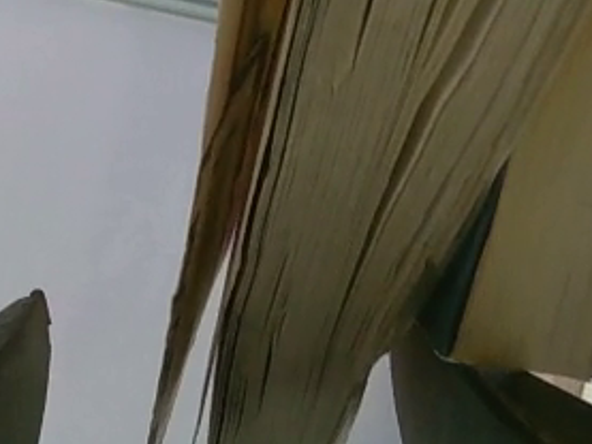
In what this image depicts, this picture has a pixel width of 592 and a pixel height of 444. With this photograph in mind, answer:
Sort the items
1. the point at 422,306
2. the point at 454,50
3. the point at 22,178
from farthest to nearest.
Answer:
the point at 22,178
the point at 422,306
the point at 454,50

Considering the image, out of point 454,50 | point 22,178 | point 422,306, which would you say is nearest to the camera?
point 454,50

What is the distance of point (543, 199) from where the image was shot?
0.326 ft

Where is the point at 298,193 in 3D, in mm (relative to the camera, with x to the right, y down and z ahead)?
(0, -4, 101)

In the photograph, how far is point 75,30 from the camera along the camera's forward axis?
954 mm

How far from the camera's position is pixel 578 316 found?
0.11m

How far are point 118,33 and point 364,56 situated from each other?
921 mm

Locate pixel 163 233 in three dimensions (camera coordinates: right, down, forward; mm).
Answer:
(-155, 13, 965)

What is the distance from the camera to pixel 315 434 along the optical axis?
132 mm

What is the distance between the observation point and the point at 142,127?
3.166 ft

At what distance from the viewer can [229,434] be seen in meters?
0.13

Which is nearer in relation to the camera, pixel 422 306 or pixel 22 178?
pixel 422 306

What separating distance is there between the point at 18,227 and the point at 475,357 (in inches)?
35.38

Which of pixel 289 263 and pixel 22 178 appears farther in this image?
pixel 22 178

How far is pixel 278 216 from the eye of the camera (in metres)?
0.10

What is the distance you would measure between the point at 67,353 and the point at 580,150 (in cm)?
90.9

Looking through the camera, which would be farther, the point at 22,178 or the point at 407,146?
the point at 22,178

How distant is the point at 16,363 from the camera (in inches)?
4.79

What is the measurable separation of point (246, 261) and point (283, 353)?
0.02m

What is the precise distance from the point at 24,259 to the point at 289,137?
89.9 centimetres

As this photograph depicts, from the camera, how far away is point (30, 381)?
132 mm

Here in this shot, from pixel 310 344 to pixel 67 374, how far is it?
879 mm

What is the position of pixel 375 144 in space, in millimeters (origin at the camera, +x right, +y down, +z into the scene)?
(9, -9, 97)
